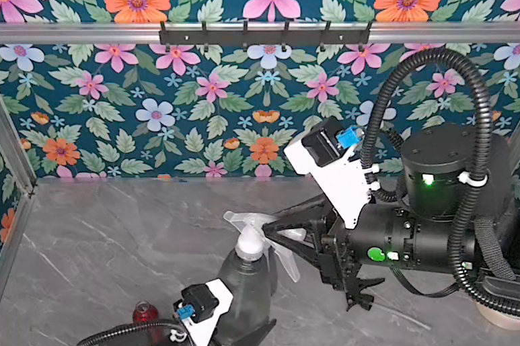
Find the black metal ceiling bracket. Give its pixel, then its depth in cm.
(204, 36), 93.6 cm
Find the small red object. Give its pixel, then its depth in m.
(144, 314), 0.871 m
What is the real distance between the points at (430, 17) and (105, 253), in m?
0.822
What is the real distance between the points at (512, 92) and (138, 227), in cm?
88.4
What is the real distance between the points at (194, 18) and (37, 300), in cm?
65.2
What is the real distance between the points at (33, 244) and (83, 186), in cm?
20.1
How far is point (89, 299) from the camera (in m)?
1.022
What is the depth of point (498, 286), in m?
0.361
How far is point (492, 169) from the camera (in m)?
0.329
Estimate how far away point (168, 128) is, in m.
1.151
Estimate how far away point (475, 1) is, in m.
0.919
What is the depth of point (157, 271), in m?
1.063
